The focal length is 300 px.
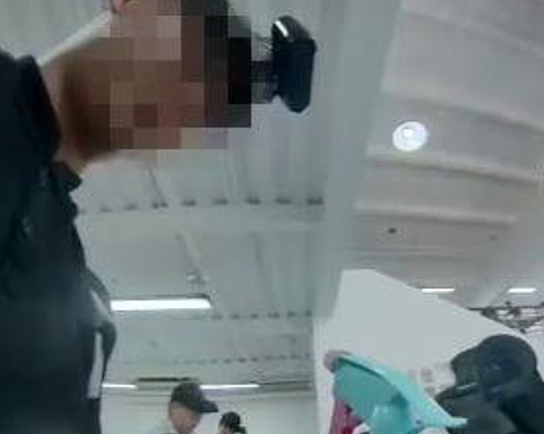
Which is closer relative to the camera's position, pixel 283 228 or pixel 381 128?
pixel 283 228

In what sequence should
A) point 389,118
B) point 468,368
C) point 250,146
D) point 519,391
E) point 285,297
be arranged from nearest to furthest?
1. point 519,391
2. point 468,368
3. point 250,146
4. point 285,297
5. point 389,118

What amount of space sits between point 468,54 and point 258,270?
4.040m

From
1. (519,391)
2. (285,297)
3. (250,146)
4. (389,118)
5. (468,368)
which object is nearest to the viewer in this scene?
(519,391)

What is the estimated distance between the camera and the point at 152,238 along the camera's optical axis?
9.128 feet

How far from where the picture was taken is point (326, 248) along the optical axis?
245.4 centimetres

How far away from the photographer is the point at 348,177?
6.280ft

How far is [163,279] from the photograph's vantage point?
327.7cm

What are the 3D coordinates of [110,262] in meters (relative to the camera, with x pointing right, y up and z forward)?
(-1.647, -0.378, 3.094)

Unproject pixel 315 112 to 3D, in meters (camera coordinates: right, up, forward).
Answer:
(0.234, 0.635, 1.854)

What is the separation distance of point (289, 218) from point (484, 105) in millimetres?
3900

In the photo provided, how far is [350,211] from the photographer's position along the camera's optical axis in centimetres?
209.4

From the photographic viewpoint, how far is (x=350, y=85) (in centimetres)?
151.8

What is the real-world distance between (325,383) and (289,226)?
1.953 metres

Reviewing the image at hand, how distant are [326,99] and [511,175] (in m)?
4.570

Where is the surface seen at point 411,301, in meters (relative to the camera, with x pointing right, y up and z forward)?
(2.112, -1.258, 4.102)

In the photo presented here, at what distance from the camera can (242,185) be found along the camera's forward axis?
231.2 cm

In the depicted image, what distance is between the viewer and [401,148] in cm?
457.9

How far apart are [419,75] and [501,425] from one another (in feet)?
14.749

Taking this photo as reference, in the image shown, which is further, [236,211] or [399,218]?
[399,218]

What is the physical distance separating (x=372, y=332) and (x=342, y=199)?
7.849 feet

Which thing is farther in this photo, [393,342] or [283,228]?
[393,342]

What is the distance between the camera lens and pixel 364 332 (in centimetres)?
356.4
